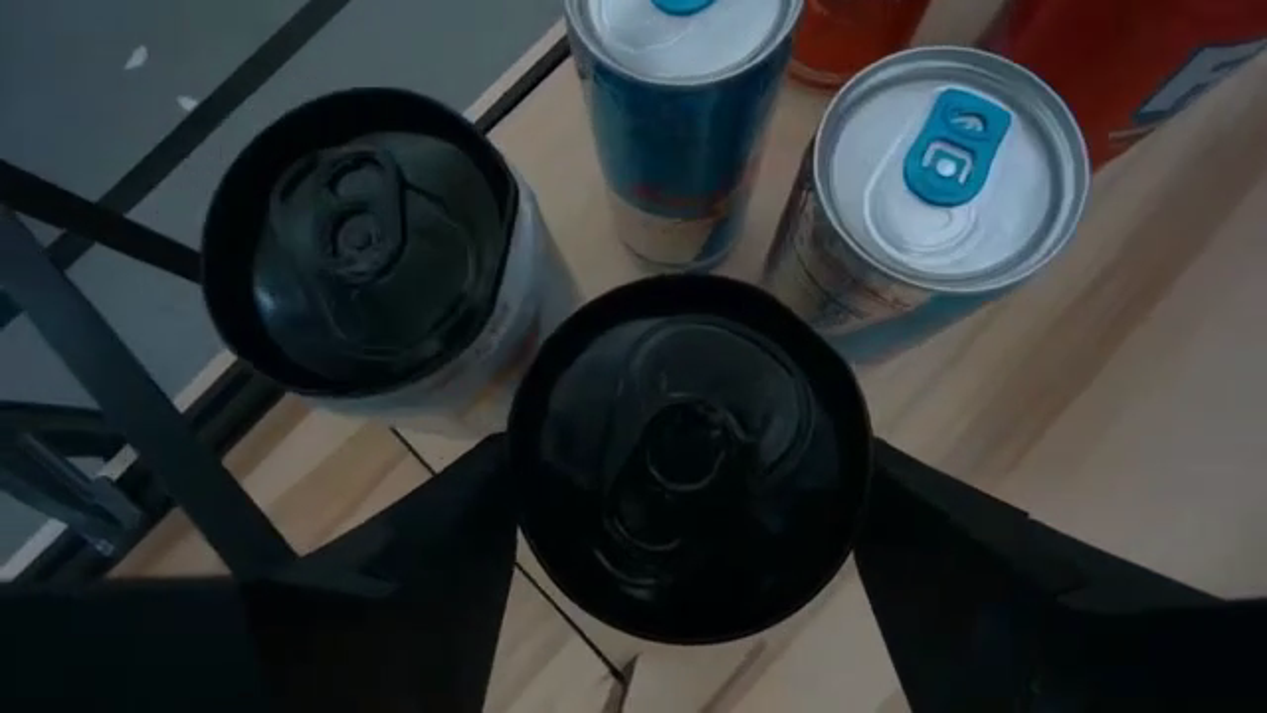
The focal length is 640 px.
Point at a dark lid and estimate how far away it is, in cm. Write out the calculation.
Pixel: (693, 432)
Edges: (690, 276), (690, 642)
Apparent span = 642 - 276 = 366 px
Physical span ~ 5.1 cm
Distance from the camera = focal length * physical span / apparent span = 640 * 5.1 / 366 = 8.9 cm
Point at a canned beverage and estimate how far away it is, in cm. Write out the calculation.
Pixel: (939, 195)
Edges: (826, 117), (1016, 282)
Apparent span = sqrt((1016 - 826)**2 + (282 - 117)**2) = 252 px
Physical span ~ 4.6 cm
Distance from the camera = focal length * physical span / apparent span = 640 * 4.6 / 252 = 11.7 cm
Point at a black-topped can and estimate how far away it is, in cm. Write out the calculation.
Pixel: (389, 290)
Edges: (308, 394), (468, 125)
Apparent span = sqrt((468 - 308)**2 + (394 - 125)**2) = 313 px
Physical span ~ 5.0 cm
Distance from the camera = focal length * physical span / apparent span = 640 * 5.0 / 313 = 10.2 cm
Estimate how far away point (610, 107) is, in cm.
14.7
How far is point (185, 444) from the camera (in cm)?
12.4
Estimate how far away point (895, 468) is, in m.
0.092
